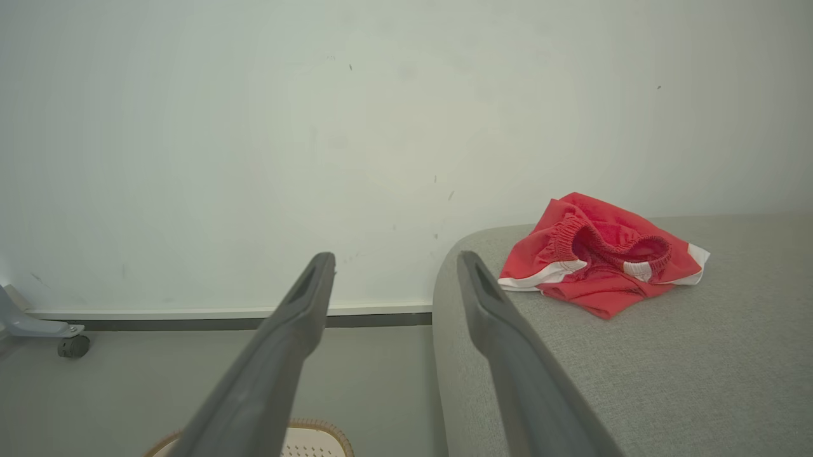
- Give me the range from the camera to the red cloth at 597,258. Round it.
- 32 cm
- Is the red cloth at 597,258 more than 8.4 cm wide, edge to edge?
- yep
